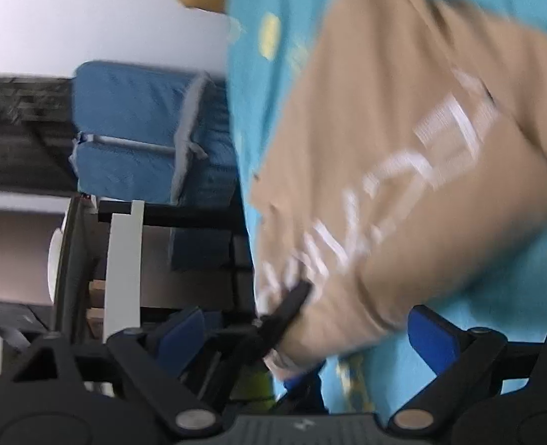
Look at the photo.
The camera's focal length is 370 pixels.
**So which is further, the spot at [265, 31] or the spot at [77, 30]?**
spot at [77, 30]

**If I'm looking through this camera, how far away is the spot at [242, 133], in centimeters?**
63.7

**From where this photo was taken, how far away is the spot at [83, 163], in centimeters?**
165.9

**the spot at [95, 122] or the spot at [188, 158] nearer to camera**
spot at [188, 158]

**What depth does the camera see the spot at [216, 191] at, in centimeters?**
133.2

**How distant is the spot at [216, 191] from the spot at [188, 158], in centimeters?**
20.8

